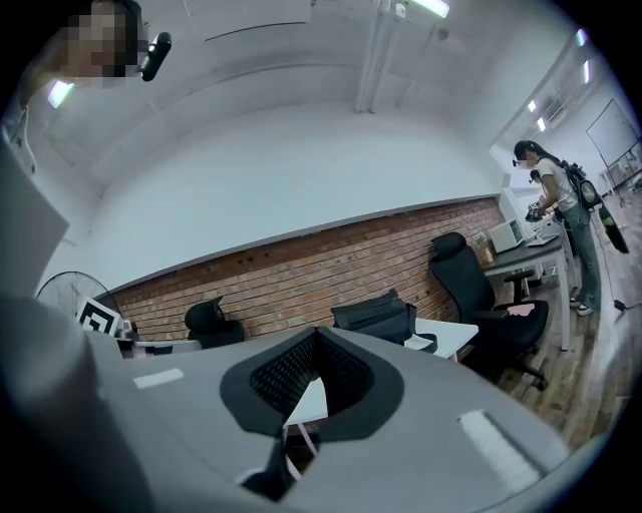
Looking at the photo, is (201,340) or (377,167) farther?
(377,167)

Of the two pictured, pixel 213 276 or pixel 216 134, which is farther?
pixel 216 134

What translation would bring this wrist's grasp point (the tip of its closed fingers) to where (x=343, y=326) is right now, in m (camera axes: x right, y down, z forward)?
(0.102, 0.236, 0.464)

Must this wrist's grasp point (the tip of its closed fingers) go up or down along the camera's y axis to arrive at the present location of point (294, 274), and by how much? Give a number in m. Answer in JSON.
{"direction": "down", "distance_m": 0.072}

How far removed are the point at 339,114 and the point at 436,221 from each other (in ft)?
4.73

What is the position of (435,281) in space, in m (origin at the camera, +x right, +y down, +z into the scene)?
(0.877, 0.202, 0.972)

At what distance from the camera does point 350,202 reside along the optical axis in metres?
0.95

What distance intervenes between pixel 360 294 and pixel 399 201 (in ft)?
2.32

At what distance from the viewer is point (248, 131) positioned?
106.9 centimetres

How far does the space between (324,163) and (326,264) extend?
0.75 metres

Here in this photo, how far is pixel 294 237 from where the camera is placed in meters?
1.01

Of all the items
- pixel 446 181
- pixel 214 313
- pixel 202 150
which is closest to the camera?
pixel 214 313

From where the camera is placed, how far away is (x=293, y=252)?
98.5 centimetres

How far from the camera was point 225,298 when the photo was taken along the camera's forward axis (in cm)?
87.7

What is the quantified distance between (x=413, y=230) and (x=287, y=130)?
1392 mm

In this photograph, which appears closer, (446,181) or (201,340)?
(201,340)

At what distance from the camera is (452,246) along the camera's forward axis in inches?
35.66

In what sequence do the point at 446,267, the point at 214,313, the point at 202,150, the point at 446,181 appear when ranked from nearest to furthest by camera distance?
1. the point at 214,313
2. the point at 446,267
3. the point at 202,150
4. the point at 446,181

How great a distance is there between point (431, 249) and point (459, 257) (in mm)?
226

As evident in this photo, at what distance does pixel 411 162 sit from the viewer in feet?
3.69

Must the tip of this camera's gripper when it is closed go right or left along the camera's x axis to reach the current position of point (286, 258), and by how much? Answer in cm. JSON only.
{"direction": "left", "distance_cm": 21.2}

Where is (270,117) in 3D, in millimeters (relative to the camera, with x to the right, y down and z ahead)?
(-473, -1309, 1112)

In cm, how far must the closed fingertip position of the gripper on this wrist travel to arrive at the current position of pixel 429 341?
51.5

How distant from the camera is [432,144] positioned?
1.26m

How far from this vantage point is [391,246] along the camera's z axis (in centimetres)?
103.0

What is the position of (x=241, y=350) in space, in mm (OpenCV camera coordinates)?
(-42, 51, 68)

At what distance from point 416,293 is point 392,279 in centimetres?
21.5
